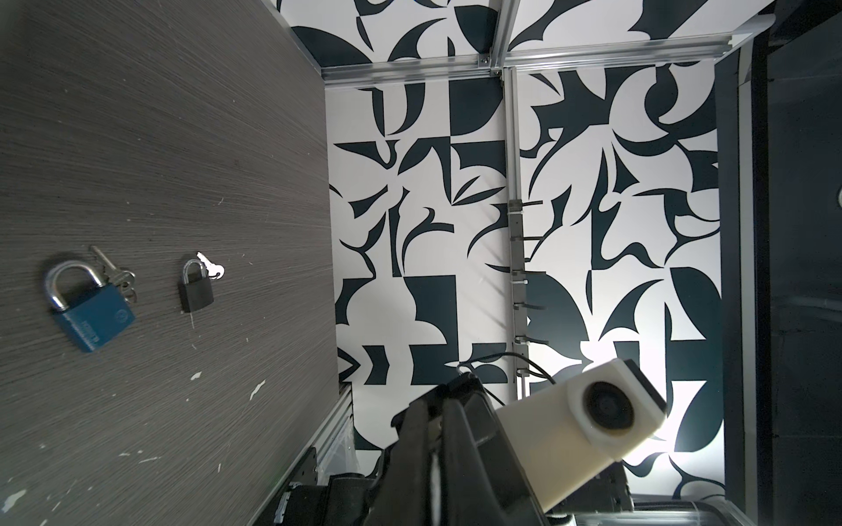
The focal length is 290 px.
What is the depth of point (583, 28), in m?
0.625
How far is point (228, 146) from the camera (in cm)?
38.2
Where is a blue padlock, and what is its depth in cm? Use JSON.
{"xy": [98, 318], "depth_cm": 22.5}
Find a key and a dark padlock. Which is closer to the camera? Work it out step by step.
Key: at (121, 276), depth ≈ 25.1 cm
Dark padlock: at (197, 293), depth ≈ 31.6 cm
Compare the depths: 25.1 < 31.6
Closer: key
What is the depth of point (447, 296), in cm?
74.9
